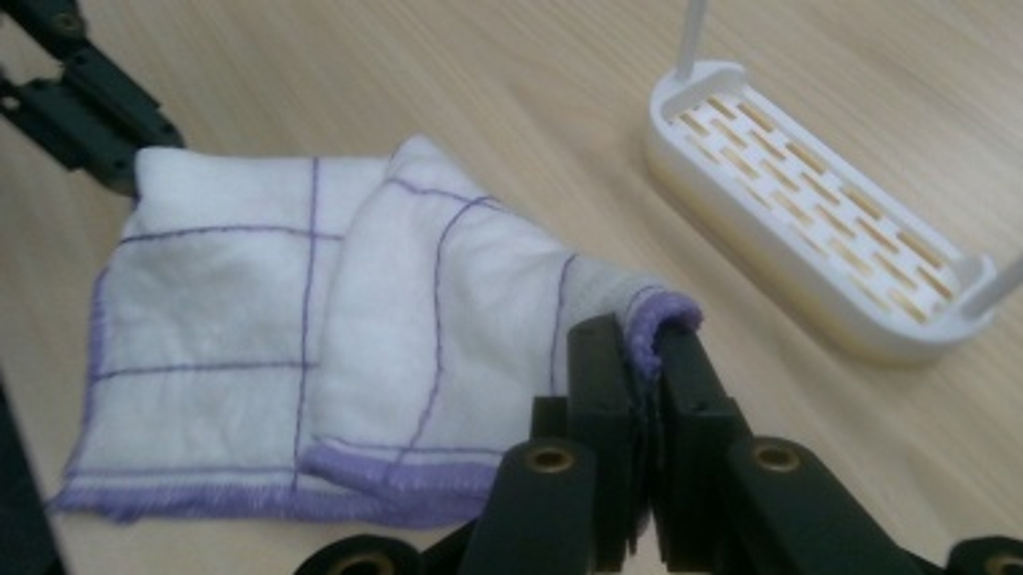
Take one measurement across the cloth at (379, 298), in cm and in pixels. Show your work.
Physical span ≈ 12.2 cm
Endpoints: (375, 519), (382, 160)
Span in pixels = √((382 − 375)² + (519 − 160)²) = 359 px
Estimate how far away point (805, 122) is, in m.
0.293
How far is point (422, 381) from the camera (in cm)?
17.3
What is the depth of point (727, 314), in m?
0.240
